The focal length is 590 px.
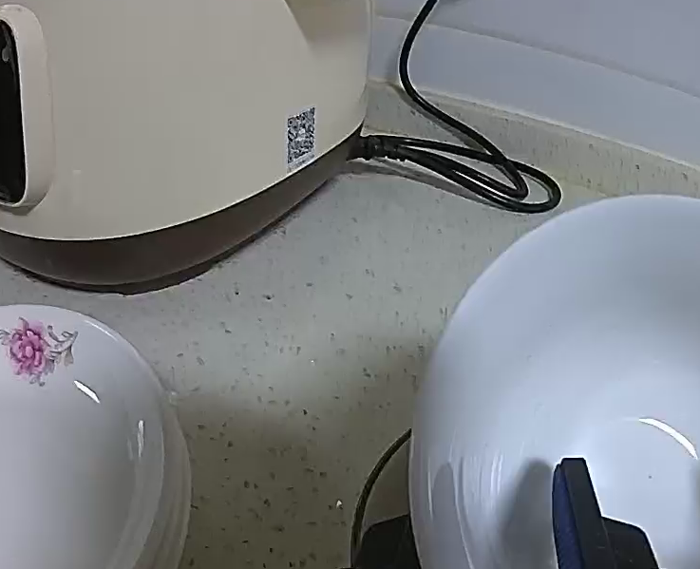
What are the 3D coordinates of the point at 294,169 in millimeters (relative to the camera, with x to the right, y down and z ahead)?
(-29, -57, 291)

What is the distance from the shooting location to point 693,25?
333mm

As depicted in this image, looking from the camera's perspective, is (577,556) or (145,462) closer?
(577,556)

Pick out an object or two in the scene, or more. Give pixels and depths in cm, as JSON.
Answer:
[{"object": "large plain white bowl", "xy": [666, 369], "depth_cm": 13.9}, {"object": "cream rice cooker", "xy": [152, 46], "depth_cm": 20.5}]

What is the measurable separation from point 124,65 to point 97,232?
0.071m

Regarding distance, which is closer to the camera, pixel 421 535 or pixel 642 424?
pixel 421 535

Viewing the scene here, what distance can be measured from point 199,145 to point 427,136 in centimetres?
25.6

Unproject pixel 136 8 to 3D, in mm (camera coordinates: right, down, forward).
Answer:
(-86, -102, 194)

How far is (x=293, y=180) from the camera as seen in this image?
0.301 meters

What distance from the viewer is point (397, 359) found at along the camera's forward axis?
25.7cm

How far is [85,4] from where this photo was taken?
0.186 meters

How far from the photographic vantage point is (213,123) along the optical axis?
23.9cm

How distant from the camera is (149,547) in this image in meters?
0.152

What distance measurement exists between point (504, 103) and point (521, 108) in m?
0.014

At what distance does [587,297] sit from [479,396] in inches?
1.55

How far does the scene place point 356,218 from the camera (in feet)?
1.153

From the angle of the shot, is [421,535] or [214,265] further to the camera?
[214,265]

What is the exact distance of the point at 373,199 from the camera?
0.373m
